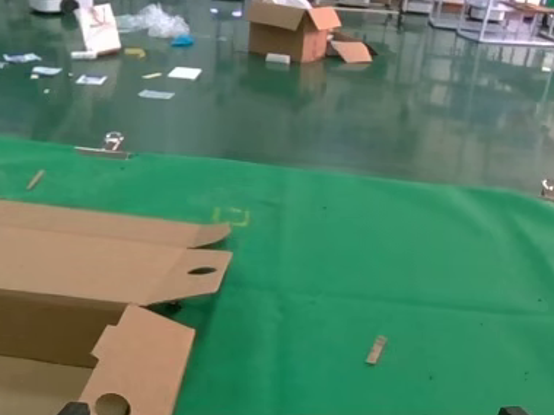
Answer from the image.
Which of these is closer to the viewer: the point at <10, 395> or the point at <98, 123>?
The point at <10, 395>.
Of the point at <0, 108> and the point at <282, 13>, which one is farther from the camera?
The point at <282, 13>.
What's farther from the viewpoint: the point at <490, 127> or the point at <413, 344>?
The point at <490, 127>.
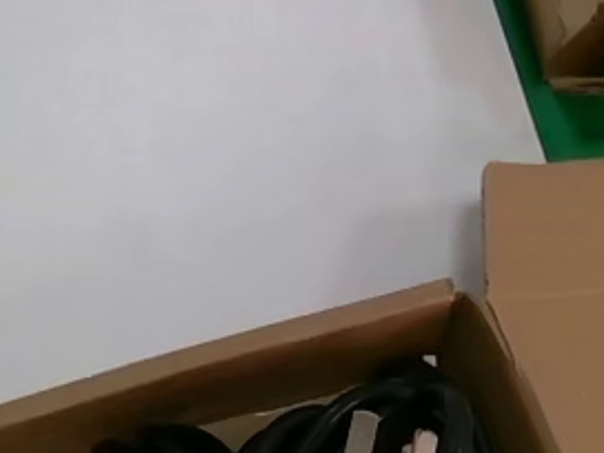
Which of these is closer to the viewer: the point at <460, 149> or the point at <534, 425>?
The point at <534, 425>.
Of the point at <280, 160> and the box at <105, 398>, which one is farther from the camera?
The point at <280, 160>.
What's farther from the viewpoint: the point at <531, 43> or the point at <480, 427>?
The point at <531, 43>.
